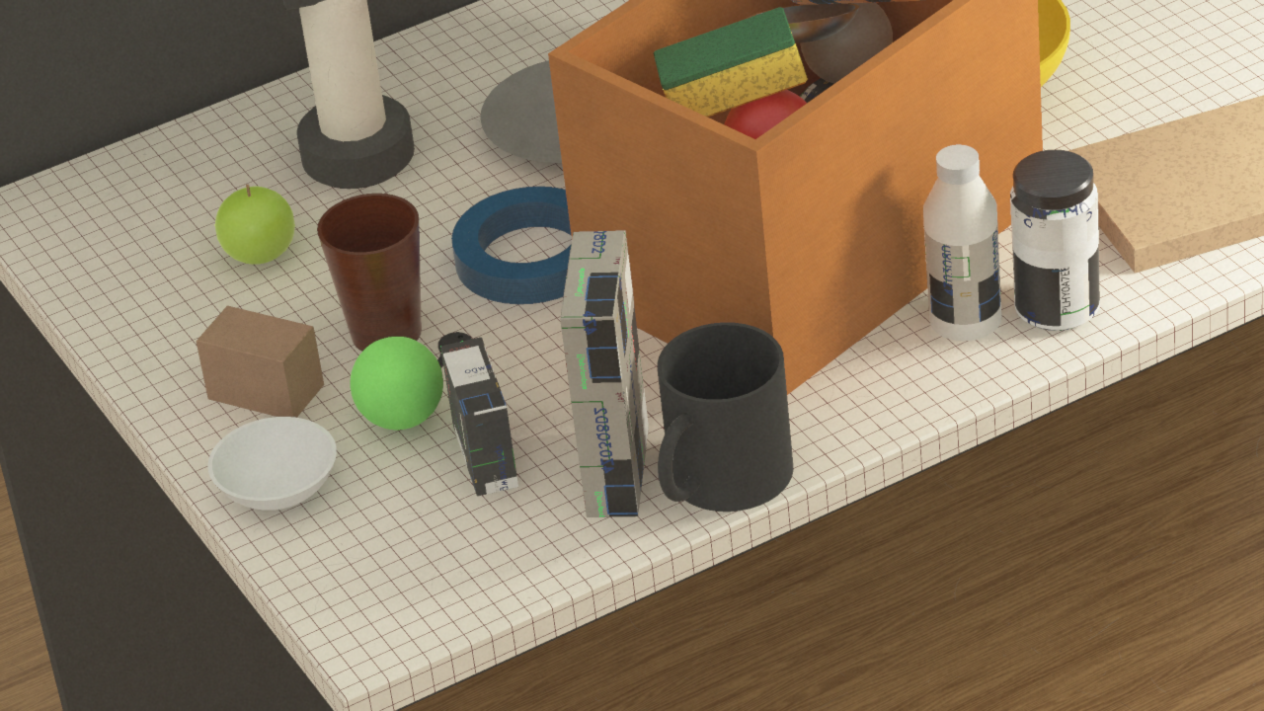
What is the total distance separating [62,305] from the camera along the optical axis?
2.971 meters

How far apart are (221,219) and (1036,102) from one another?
0.618 metres

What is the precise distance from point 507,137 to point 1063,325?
49.7cm

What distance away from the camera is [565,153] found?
111.50 inches

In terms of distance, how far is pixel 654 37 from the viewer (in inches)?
112.11

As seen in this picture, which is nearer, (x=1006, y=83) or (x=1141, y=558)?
(x=1006, y=83)

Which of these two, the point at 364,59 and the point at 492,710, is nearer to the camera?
the point at 364,59

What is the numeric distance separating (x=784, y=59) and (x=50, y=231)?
0.631 metres

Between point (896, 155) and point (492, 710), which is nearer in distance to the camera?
point (896, 155)

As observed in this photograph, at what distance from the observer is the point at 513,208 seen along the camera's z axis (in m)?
2.980

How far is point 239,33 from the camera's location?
3.153m

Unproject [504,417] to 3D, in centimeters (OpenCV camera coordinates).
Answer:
(-8.8, 4.3, 271.4)

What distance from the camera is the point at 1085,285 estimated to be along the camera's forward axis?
2811 millimetres

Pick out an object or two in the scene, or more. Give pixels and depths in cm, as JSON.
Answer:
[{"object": "mug", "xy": [724, 418], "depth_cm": 266.1}, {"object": "bottle", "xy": [962, 249], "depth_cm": 278.4}]

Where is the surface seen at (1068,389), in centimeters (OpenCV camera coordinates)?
(31.3, 2.4, 280.7)

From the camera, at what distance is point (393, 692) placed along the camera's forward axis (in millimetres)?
2621

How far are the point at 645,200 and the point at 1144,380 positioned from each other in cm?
123.8

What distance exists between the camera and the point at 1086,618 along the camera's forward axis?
143.80 inches
